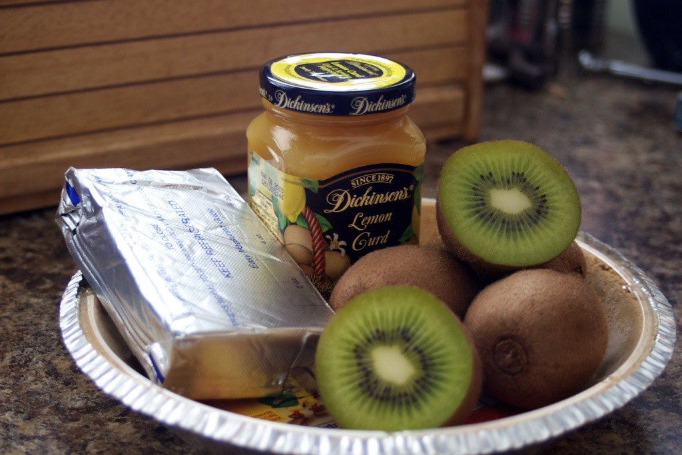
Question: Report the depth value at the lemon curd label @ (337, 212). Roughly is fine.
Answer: around 455 millimeters

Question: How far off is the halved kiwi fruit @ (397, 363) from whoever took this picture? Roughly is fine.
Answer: around 388 millimeters

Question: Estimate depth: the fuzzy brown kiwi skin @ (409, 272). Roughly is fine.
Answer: around 433 millimeters

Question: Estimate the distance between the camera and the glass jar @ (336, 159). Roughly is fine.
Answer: around 448 millimeters

